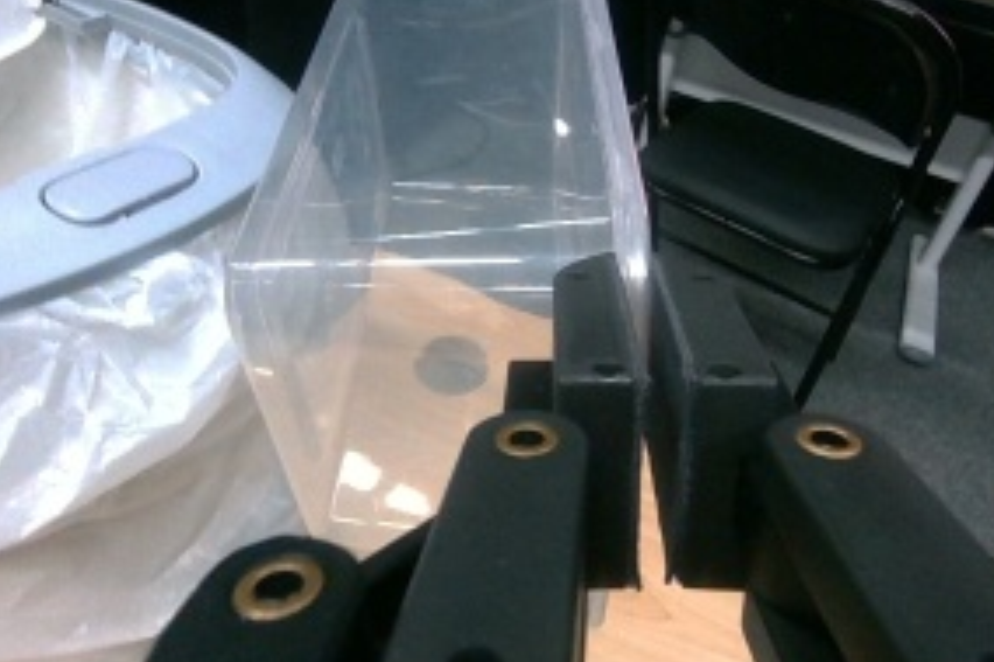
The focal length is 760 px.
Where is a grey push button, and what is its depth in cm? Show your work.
Pixel: (138, 176)
Edges: (54, 210), (188, 159)
Apparent size = √((188 − 54)² + (210 − 159)²) = 143 px
True size ≈ 3.8 cm
Depth = focal length × true size ÷ apparent size = 760 × 3.8 ÷ 143 = 20.2 cm
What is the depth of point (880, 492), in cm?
6.3
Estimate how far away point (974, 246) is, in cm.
198.1
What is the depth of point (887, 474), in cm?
6.5
